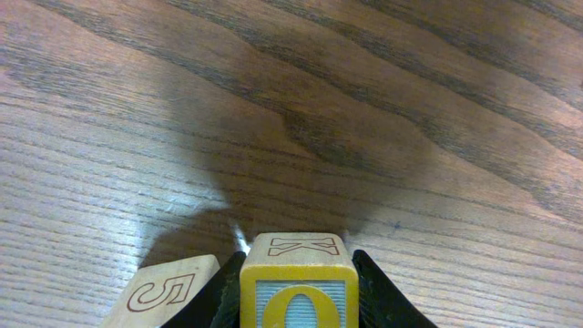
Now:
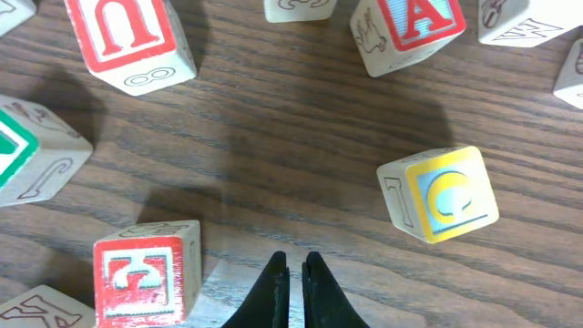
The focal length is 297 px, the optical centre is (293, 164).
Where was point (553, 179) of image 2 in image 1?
out of view
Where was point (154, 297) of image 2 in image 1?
out of view
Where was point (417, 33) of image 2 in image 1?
out of view
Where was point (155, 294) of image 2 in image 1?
out of view
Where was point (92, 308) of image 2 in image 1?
out of view
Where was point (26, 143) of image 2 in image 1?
out of view
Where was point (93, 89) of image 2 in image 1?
out of view
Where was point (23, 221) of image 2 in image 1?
out of view
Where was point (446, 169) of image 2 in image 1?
out of view
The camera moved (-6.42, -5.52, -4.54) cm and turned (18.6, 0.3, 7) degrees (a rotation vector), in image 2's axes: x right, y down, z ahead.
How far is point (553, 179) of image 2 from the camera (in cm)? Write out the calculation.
Same point in image 1: out of view, so can't triangulate
Depth by eye ≈ 14.2 cm
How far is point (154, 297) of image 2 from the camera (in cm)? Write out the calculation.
Same point in image 1: out of view, so can't triangulate
Depth by eye ≈ 9.8 cm
